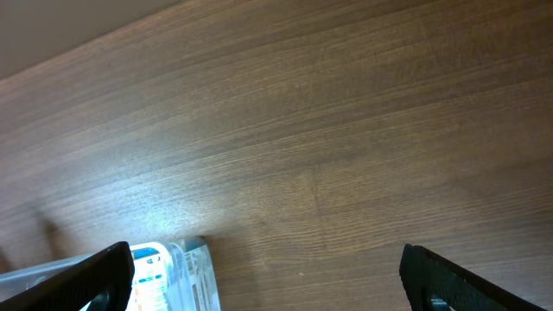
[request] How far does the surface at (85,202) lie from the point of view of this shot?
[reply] 0.397 m.
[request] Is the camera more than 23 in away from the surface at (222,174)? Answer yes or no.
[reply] No.
